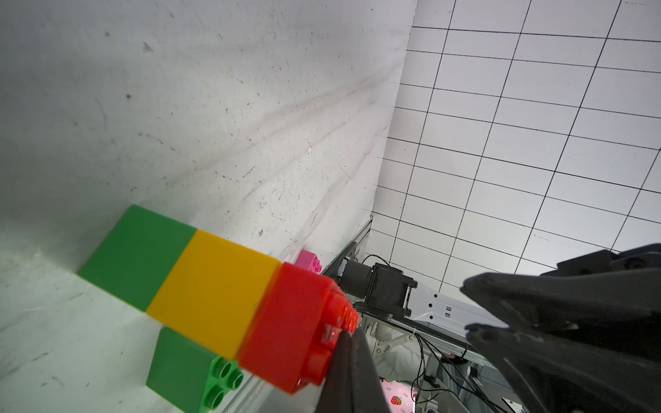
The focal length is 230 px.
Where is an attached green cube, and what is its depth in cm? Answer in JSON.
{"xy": [129, 265], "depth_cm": 8.8}
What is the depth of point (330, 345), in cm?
7.8
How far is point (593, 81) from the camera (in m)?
0.510
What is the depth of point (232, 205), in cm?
15.7
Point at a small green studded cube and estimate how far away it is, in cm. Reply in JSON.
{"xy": [193, 377], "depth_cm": 12.5}
